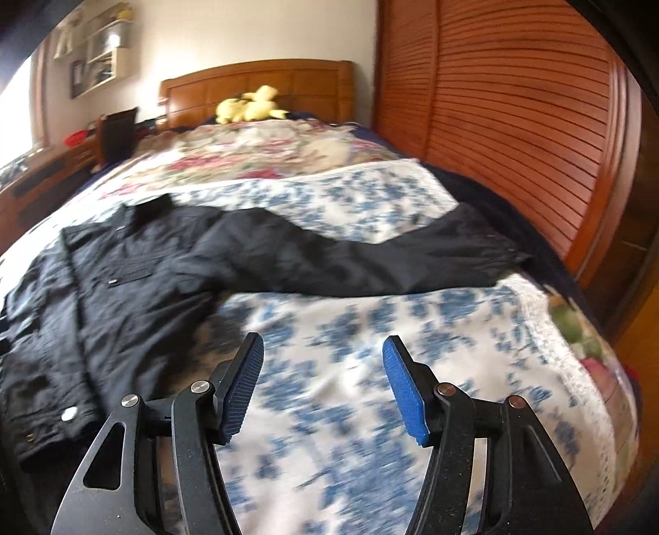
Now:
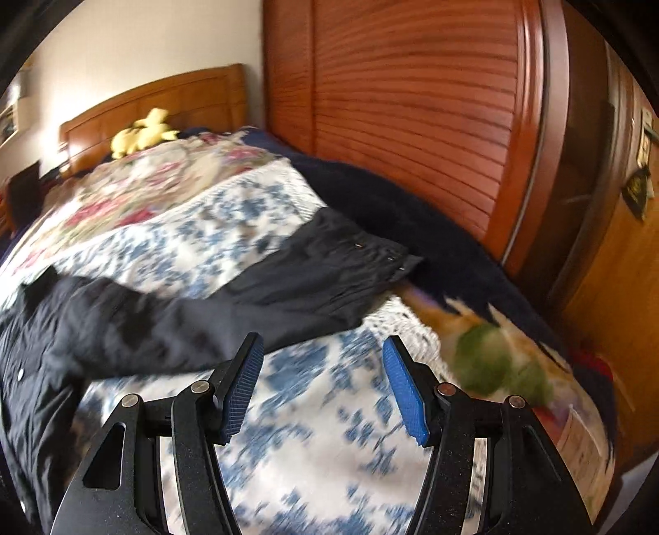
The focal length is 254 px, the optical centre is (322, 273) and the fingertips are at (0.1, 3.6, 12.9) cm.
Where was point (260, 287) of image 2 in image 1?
[424, 246]
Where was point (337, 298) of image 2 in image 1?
[483, 263]
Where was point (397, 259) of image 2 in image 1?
[515, 252]
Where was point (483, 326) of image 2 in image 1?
[566, 306]
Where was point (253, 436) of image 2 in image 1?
[431, 342]
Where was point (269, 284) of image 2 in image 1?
[431, 246]
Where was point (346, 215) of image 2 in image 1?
[480, 212]
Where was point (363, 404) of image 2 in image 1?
[505, 329]
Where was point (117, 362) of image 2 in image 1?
[288, 274]
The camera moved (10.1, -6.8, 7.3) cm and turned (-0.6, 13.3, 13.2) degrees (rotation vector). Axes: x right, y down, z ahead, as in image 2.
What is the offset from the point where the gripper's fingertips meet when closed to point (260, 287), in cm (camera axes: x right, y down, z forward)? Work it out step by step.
In image 1: (424, 246)
Lens distortion: too large to triangulate
Estimated depth ≈ 23.0 cm
Right of the camera ≈ -5.8 cm
Down from the camera ≈ 1.3 cm
From the fingertips = (right, down, depth) - fingertips = (-5.8, 1.3, 23.0) - (0.1, 3.6, 12.9) = (-5.9, -2.3, 10.1) cm
Would closing now pinch that exact spot? no
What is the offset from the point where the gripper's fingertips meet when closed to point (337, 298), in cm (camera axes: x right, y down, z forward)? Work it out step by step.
In image 1: (483, 263)
Lens distortion: too large to triangulate
Estimated depth ≈ 21.2 cm
Right of the camera = (x - centre x) × depth / focal length = (337 - 322) × 21.2 / 254 = 1.3 cm
Down from the camera = (y - centre y) × depth / focal length = (298 - 273) × 21.2 / 254 = 2.1 cm
From the fingertips = (right, down, depth) - fingertips = (1.3, 2.1, 21.2) - (0.1, 3.6, 12.9) = (1.2, -1.5, 8.3) cm
Would closing now pinch that exact spot? no
